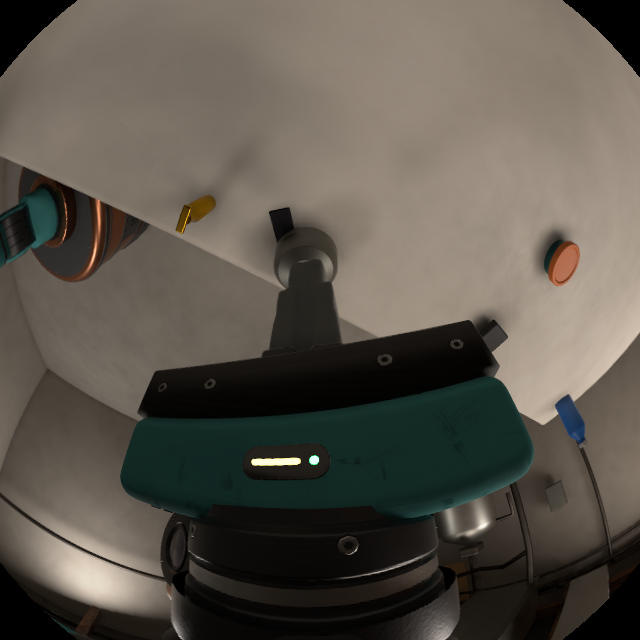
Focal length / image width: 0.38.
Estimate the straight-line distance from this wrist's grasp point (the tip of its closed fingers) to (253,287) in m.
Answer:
1.065

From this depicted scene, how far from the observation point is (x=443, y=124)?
133 mm

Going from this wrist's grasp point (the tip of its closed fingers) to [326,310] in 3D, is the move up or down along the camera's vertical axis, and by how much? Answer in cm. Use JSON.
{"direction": "down", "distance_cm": 2.5}

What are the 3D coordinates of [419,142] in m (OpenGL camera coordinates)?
(0.080, 0.143, -0.146)

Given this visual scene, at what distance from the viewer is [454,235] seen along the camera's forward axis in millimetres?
200

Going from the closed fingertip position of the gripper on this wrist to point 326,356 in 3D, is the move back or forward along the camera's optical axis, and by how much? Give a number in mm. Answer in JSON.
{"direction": "back", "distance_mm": 84}

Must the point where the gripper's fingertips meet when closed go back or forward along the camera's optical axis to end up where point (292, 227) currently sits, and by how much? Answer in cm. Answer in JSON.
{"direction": "forward", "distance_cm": 4.2}

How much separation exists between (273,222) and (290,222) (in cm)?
1.4

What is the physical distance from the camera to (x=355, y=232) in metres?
0.200

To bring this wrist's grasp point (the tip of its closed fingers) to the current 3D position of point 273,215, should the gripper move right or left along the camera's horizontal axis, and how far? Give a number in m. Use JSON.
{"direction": "left", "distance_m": 0.032}

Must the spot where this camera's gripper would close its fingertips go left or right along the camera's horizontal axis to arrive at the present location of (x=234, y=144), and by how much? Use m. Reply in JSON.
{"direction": "left", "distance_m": 0.060}

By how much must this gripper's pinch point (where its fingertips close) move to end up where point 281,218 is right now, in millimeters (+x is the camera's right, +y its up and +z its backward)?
(-25, 55, -36)

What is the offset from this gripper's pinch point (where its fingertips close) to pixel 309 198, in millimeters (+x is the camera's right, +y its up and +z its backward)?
(-2, 70, -29)

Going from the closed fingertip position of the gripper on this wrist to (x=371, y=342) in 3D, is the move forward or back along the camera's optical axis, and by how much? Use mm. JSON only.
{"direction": "back", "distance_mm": 84}

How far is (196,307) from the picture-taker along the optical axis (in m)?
1.217

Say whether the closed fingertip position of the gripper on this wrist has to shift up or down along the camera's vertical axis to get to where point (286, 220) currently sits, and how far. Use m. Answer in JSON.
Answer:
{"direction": "up", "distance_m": 0.054}

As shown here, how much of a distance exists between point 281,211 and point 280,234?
21 millimetres

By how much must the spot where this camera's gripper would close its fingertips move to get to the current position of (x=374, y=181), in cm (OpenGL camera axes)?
(5.1, 8.3, -2.0)

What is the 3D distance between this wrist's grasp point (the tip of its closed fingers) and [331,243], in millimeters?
56

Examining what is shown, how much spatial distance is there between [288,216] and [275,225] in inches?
0.54
